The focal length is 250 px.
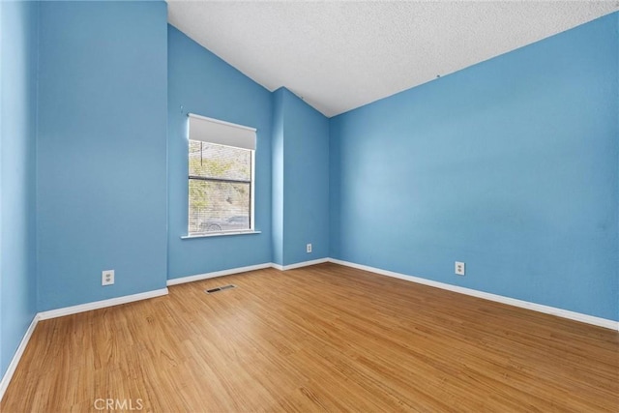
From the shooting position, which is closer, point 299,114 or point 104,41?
point 104,41

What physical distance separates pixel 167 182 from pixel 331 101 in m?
2.76

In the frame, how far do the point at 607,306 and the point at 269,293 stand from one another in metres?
3.09

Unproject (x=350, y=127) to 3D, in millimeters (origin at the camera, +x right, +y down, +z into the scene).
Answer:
(705, -1360, 4336)

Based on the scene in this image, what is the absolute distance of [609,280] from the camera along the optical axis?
6.99 ft

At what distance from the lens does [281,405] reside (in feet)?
4.21

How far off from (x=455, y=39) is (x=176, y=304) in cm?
394

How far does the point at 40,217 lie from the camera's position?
222 centimetres

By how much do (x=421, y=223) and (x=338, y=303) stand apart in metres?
1.61

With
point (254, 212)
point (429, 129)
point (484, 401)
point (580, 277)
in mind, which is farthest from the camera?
point (254, 212)

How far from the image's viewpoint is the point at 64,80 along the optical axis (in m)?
2.32

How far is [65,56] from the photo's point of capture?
2.33 meters

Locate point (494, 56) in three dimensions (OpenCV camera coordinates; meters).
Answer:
(2.01, -1.63, 2.75)

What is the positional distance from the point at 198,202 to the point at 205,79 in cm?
172

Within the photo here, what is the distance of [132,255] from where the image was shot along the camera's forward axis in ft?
8.72

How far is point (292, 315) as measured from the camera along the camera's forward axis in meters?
2.35

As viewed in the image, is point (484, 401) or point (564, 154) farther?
point (564, 154)

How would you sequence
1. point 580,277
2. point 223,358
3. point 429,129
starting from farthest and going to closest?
1. point 429,129
2. point 580,277
3. point 223,358

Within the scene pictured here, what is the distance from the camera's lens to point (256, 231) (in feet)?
13.2

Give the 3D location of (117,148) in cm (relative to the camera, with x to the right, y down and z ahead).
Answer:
(-195, -59, 257)

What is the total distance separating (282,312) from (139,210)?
6.10ft

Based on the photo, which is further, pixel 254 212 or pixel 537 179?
pixel 254 212

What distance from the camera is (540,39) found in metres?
2.45
